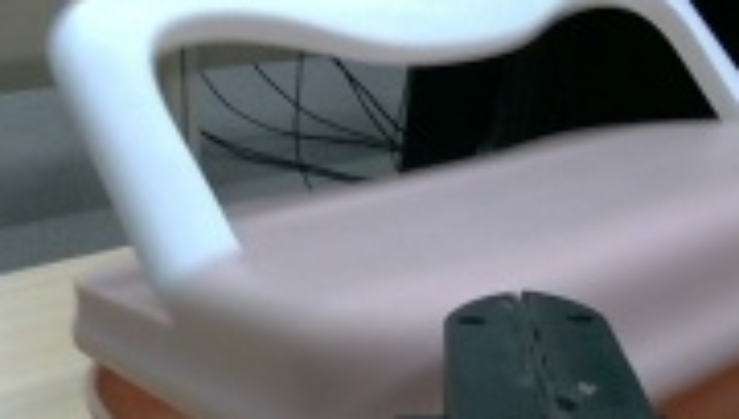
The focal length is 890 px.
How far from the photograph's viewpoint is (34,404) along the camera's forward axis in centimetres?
41.6

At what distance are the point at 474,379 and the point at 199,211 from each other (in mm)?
98

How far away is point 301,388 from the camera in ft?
0.416

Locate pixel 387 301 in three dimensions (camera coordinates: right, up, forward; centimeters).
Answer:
(0.3, -1.4, 13.5)

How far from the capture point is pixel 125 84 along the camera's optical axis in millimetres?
182

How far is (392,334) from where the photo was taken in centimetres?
12.3

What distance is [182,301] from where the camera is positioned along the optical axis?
166 millimetres

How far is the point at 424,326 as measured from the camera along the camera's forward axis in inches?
4.95

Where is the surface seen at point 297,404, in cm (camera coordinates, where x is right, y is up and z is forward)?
(-1.0, -2.8, 12.8)

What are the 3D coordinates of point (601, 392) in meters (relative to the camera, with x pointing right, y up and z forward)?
(0.023, -0.018, 0.084)

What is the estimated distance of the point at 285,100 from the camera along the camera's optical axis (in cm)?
230.8

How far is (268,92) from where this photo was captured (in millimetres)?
2330

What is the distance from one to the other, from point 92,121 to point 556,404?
12.7 cm

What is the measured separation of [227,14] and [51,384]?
28.5 cm

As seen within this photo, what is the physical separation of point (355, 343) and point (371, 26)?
0.118 metres

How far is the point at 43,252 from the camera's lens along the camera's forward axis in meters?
1.781
